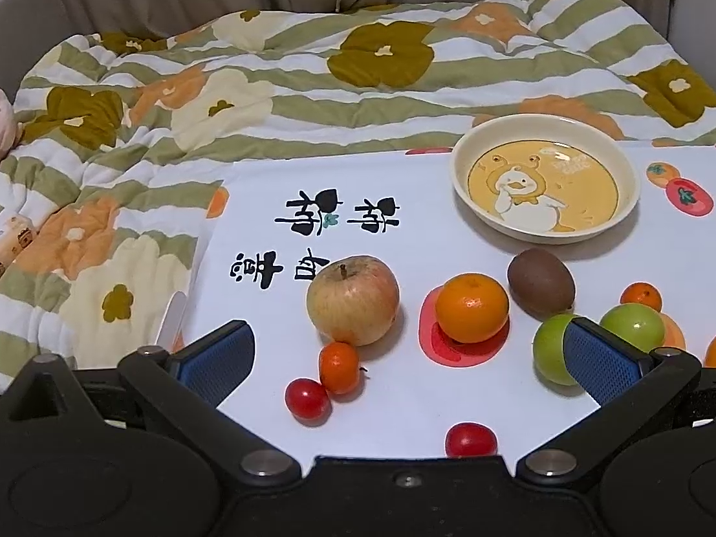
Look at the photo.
Query: I'm trying to figure out which is smaller in real life, the cherry tomato located at (305, 397) or the orange located at (471, 301). Which is it?
A) the cherry tomato B) the orange
Result: A)
Query: To move the cherry tomato located at (305, 397) onto the spot where the orange located at (471, 301) is, which way and how far in camera left/right, up/down and forward/back?
A) 4.8 inches to the left, then 2.6 inches up, then 1.3 inches forward B) 4.8 inches to the left, then 2.6 inches down, then 1.3 inches forward C) 4.8 inches to the right, then 2.6 inches down, then 1.3 inches forward D) 4.8 inches to the right, then 2.6 inches up, then 1.3 inches forward
Result: D)
